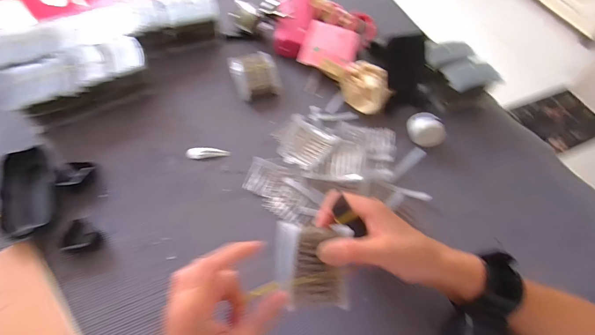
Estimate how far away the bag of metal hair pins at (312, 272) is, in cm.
26.7
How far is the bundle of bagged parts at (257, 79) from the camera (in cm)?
45.2
